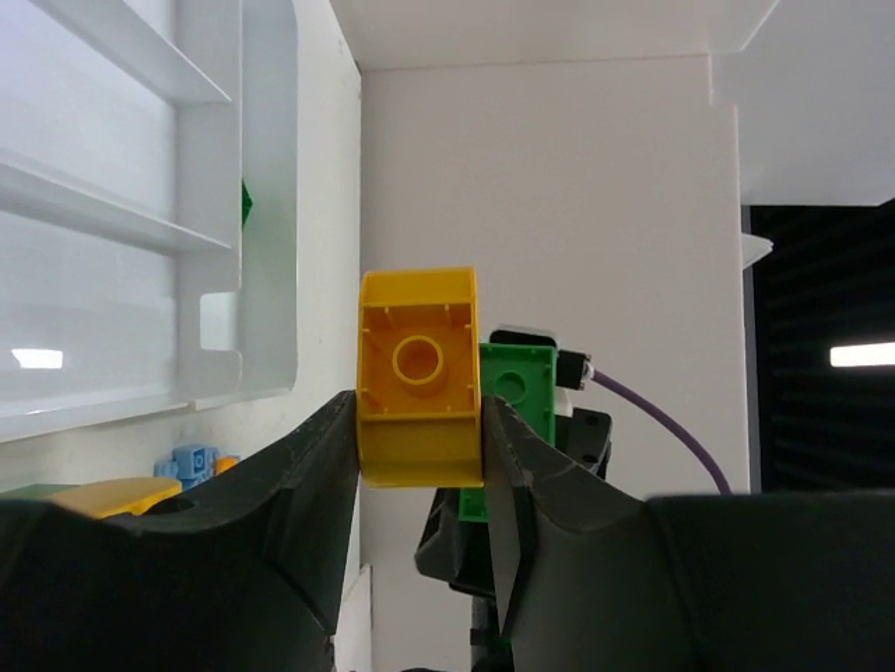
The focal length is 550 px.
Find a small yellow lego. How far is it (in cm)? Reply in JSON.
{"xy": [417, 339], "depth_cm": 14.4}
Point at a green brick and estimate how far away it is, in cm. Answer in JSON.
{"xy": [518, 371], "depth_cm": 19.8}
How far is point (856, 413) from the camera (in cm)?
289.5
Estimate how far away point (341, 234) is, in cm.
66.5
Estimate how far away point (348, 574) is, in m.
0.672
